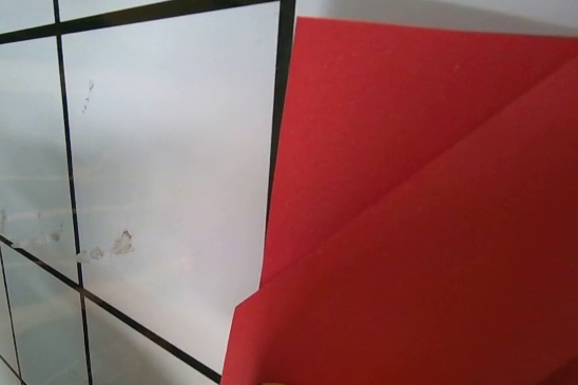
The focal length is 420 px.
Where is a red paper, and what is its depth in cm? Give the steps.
Pixel: (424, 316)
Endpoints: (376, 200), (547, 378)
Span in the image = √((547 - 376)² + (378 - 200)²) = 247 px
Real span ≈ 3.5 cm
Depth = focal length · real span / span in the image = 420 · 3.5 / 247 = 6.0 cm
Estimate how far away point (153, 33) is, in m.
0.111
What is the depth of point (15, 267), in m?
0.231
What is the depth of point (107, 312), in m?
0.166
